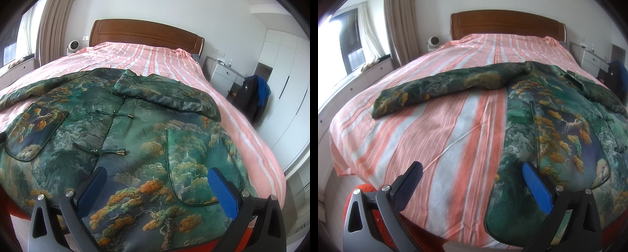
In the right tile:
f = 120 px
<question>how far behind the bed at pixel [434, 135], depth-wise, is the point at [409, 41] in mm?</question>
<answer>1291</answer>
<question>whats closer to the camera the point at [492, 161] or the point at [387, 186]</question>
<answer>point at [387, 186]</answer>
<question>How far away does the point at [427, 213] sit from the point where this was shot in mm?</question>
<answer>107</answer>
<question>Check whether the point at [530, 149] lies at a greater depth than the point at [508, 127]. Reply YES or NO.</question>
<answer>NO.</answer>
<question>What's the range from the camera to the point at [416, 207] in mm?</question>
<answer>110</answer>
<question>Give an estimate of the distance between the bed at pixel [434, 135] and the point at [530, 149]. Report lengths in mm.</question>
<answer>140</answer>
